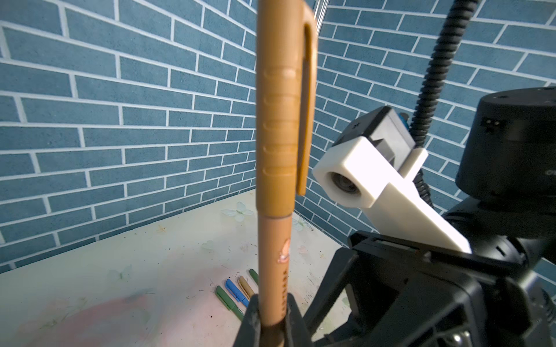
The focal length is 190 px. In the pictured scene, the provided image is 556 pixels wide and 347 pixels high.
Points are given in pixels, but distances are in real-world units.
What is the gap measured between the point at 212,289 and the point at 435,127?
71.4cm

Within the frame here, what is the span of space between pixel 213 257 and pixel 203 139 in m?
0.302

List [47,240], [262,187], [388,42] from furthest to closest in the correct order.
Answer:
[388,42], [47,240], [262,187]

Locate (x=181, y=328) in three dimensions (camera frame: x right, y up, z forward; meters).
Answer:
(-0.166, -0.245, 0.358)

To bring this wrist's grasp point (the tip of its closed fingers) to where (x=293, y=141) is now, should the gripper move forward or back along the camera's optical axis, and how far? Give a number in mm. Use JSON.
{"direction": "back", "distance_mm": 38}

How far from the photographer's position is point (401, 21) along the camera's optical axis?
1.818ft

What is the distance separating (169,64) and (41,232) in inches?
15.13

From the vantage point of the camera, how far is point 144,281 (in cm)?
40.6

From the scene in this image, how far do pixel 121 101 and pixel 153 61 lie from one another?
9.5 centimetres

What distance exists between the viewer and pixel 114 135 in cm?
38.4

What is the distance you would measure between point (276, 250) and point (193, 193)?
60.2 cm

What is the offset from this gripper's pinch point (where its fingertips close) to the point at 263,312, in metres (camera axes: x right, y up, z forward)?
(-0.003, 0.004, -0.019)

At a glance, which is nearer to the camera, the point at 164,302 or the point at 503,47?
the point at 164,302

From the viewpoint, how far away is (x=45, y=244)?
376 millimetres

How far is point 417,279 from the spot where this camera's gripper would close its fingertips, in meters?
0.078

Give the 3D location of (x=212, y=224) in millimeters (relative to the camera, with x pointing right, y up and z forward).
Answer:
(-183, -111, 601)

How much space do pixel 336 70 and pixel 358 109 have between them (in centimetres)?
15.2

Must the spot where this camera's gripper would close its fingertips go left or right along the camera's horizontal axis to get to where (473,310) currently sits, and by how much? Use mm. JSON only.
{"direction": "right", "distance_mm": 90}

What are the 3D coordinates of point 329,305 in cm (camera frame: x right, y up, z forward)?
(3.8, -7.4, 12.9)

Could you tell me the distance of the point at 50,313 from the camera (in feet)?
1.047

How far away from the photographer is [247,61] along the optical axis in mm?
540

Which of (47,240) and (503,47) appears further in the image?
(503,47)

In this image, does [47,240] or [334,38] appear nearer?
[47,240]

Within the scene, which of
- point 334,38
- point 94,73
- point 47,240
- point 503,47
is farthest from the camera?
point 334,38

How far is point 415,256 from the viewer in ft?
0.376

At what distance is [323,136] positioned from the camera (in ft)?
2.437

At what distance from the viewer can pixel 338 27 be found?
0.649 m
